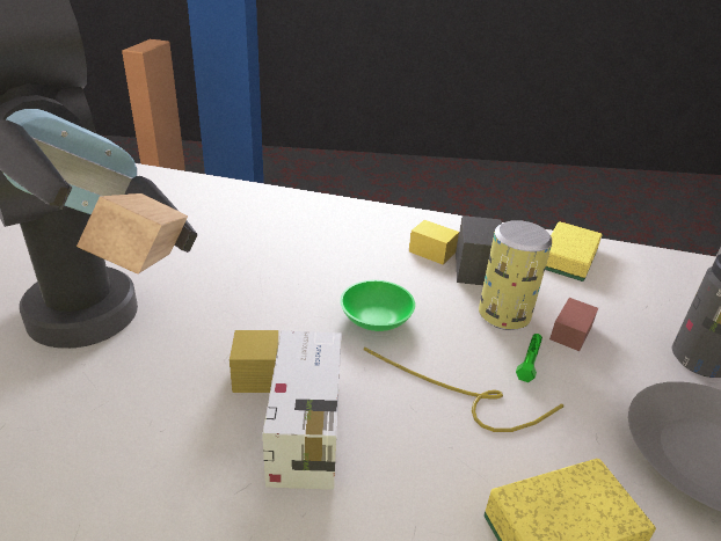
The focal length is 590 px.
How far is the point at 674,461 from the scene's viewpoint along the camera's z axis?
0.56m

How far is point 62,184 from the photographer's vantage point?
1.068 ft

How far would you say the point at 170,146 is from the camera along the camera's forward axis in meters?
2.49

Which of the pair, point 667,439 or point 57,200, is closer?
point 57,200

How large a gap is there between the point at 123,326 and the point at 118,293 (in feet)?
0.13

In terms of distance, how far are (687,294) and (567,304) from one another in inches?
8.35

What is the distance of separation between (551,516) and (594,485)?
5.4cm

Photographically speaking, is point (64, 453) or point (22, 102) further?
point (64, 453)

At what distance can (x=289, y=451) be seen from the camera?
1.612 feet

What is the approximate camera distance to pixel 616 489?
1.620 ft

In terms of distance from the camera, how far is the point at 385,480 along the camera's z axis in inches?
20.95

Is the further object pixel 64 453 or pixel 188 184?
pixel 188 184

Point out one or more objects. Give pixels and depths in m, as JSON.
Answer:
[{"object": "bowl", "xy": [377, 305], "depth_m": 0.741}, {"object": "can", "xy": [514, 273], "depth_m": 0.671}, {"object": "block", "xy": [253, 360], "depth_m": 0.587}]

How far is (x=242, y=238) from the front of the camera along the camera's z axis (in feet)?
2.84

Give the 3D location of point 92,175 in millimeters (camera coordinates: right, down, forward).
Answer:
(-207, -73, 451)

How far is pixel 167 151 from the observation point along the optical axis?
97.05 inches

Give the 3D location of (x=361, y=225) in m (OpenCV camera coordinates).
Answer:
(0.001, -0.071, 0.916)

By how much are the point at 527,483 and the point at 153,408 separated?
363 mm
